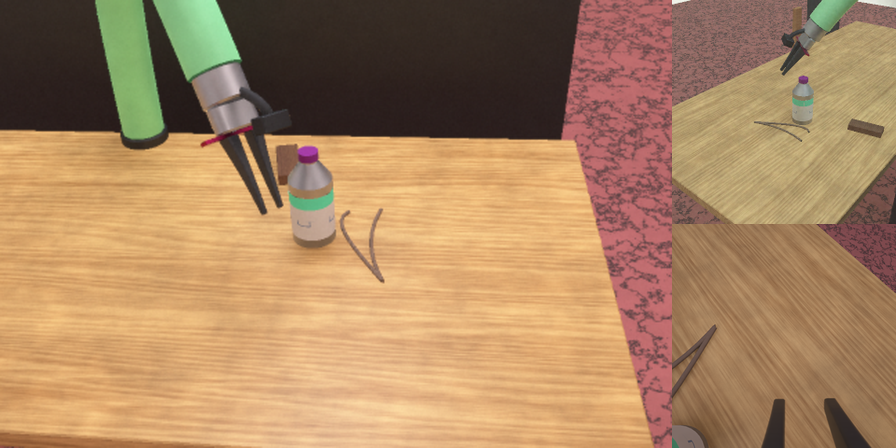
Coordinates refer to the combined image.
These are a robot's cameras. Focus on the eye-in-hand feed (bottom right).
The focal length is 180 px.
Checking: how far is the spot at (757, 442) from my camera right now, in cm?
Around 19.9 cm.

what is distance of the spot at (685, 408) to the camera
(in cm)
Its depth is about 20.7 cm.

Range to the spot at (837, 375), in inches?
Its depth is about 9.6 in.

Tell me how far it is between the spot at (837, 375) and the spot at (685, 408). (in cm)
They're about 19.3 cm apart.

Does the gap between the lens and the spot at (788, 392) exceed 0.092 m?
yes

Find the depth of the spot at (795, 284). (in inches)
About 12.1 in.

